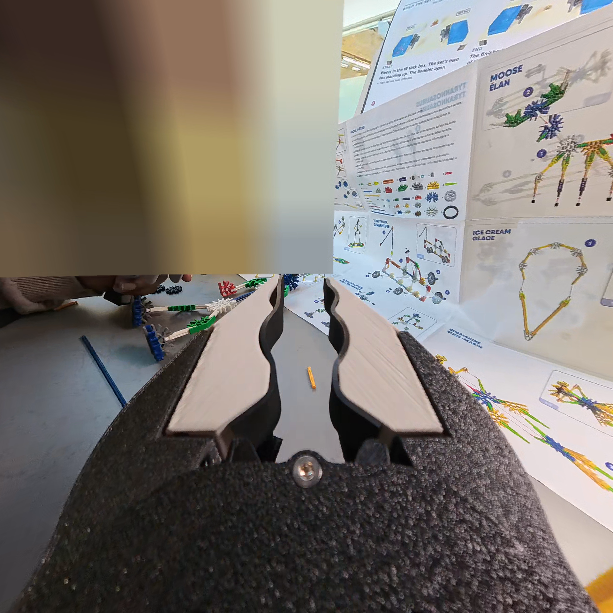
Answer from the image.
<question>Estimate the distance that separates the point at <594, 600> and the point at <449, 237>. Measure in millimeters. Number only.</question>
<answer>310</answer>
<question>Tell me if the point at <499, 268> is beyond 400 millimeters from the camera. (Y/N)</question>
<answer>N</answer>
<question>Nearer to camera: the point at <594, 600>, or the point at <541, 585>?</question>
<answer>point at <541, 585></answer>
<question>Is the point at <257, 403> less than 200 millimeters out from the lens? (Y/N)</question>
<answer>Y</answer>
